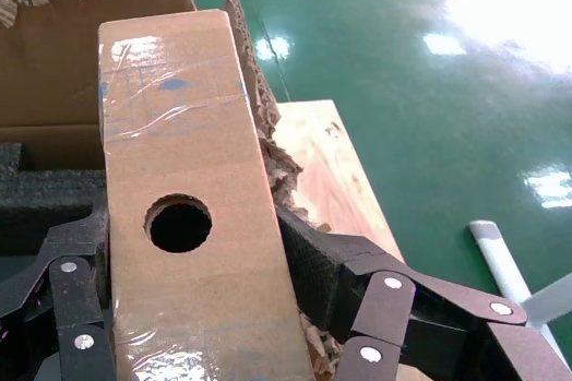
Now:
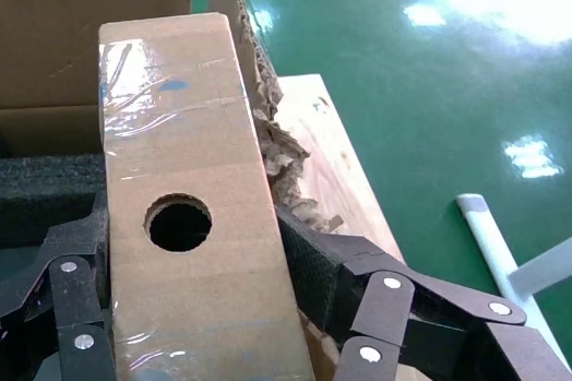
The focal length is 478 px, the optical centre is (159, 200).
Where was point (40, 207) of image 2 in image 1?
[61, 217]
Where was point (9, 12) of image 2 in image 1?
[39, 40]
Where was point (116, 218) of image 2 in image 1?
moved
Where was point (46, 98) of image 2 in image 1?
[69, 117]
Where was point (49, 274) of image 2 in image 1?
on the gripper
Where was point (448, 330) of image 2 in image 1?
on the gripper
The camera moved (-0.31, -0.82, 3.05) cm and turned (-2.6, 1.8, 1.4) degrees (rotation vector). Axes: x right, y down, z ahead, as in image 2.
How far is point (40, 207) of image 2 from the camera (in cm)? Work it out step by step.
Same point in image 1: (61, 217)
Lens distortion: small
Corrected for the turn = (61, 217) rotated by (2.6, -1.8, -1.4) degrees = (46, 198)
Parallax in y = 198 - 207 = -9 px, too small to triangulate
Depth by eye ≈ 39.5 cm
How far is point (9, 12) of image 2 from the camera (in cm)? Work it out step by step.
Same point in image 1: (39, 40)
Lens distortion: small
Corrected for the turn = (39, 40) rotated by (2.6, -1.8, -1.4) degrees = (17, 17)
Parallax in x = 17 - 9 = 8 px, too small to triangulate
Depth by eye ≈ 33.4 cm
